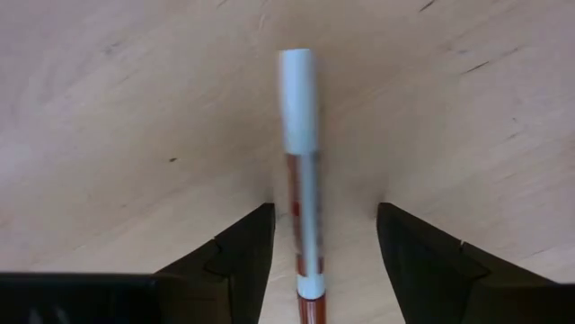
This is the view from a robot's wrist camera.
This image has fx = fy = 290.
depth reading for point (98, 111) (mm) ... 92
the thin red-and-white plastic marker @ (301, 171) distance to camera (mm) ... 99
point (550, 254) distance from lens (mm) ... 115
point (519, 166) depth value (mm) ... 100
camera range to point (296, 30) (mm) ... 83
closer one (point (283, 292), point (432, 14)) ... point (432, 14)
